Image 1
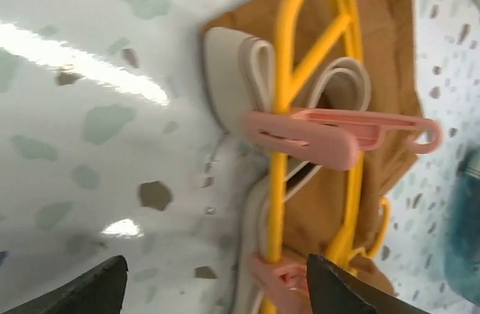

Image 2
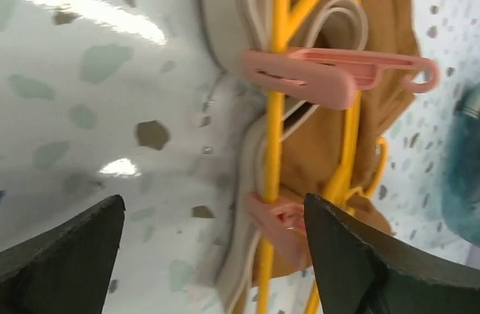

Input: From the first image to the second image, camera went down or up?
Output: down
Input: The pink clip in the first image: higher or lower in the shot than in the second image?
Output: lower
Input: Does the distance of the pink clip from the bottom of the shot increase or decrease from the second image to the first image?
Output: decrease
